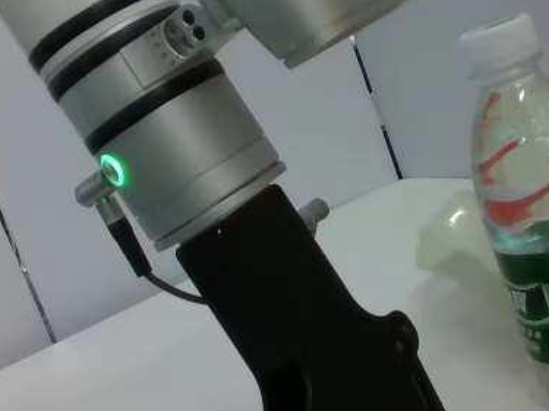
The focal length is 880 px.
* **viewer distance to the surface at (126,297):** 88.5 cm.
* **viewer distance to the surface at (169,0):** 31.0 cm.
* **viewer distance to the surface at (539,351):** 39.8 cm.
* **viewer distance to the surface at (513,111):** 37.0 cm.
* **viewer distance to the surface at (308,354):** 30.4 cm.
